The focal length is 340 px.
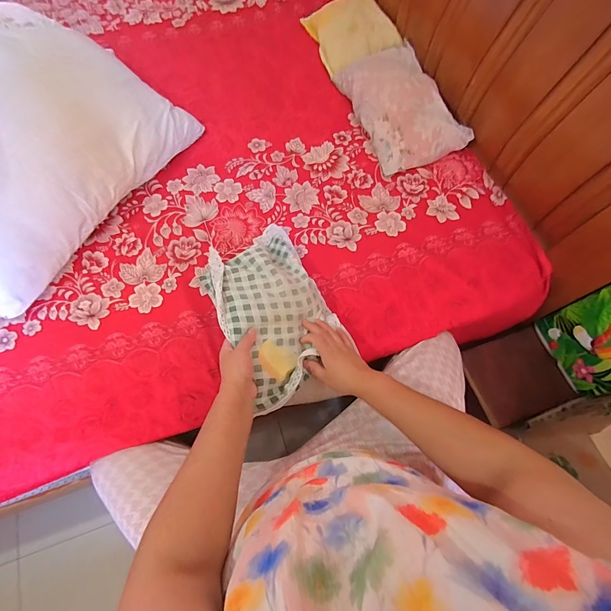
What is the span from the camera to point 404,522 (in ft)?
0.901

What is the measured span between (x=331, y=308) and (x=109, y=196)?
0.546 meters

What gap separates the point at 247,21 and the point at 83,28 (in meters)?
0.504

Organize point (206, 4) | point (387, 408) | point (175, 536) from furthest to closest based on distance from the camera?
1. point (206, 4)
2. point (387, 408)
3. point (175, 536)

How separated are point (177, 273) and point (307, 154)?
45.6cm

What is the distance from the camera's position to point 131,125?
0.742 metres

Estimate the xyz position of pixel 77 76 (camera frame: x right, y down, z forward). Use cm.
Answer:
(-47.4, -47.7, 68.6)

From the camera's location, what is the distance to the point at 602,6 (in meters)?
0.564

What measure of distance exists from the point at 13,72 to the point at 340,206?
0.692 m

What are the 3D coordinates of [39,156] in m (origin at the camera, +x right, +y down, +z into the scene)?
(-0.512, -0.288, 0.637)

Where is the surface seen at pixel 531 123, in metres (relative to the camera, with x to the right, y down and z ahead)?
(0.478, -0.386, 0.716)

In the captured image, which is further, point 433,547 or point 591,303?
point 591,303

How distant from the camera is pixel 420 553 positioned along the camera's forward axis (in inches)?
9.74

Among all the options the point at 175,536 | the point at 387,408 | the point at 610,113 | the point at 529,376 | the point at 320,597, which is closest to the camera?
the point at 320,597

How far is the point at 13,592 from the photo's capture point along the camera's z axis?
2.966 ft

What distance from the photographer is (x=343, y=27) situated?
3.262 ft

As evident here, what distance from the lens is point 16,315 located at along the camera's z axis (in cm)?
66.0

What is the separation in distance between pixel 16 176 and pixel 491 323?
98.5cm

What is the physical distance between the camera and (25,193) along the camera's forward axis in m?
0.625

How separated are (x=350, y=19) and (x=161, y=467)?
4.136 feet

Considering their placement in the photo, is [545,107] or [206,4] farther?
[206,4]

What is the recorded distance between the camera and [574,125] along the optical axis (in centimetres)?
64.9

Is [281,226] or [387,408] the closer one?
[387,408]
